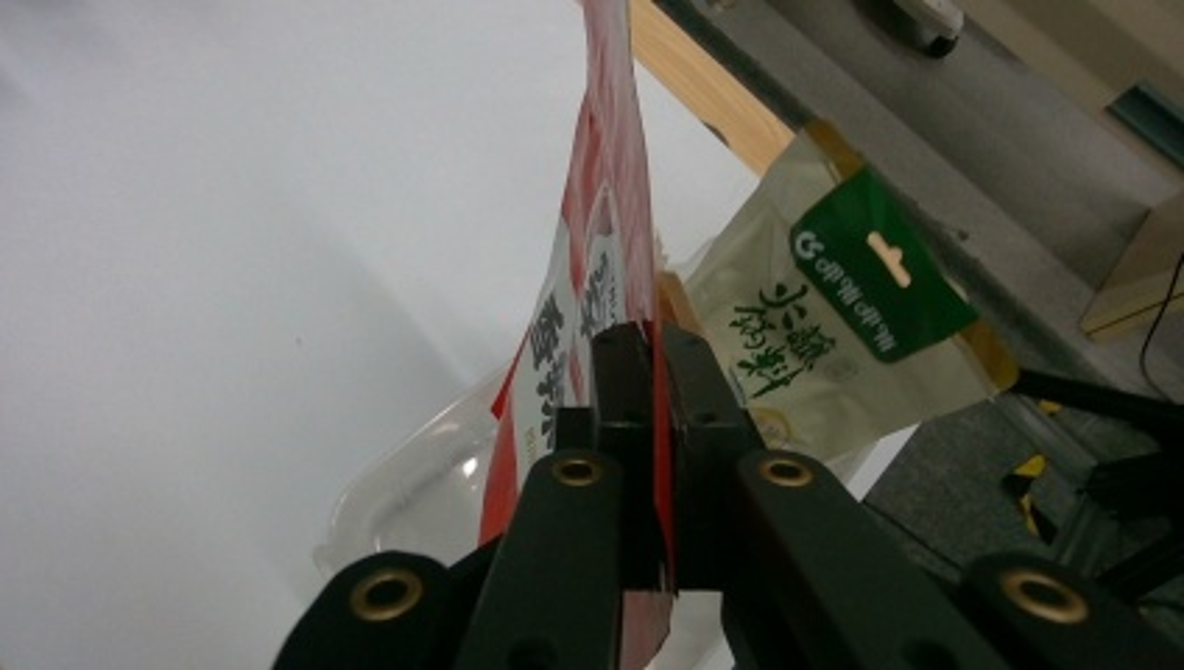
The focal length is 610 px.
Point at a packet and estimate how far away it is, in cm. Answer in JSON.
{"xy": [855, 347], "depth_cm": 26.5}
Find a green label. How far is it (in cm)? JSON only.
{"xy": [861, 258], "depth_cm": 24.5}
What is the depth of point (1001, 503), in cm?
111.6
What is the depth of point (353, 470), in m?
0.305
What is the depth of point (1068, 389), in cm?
110.7
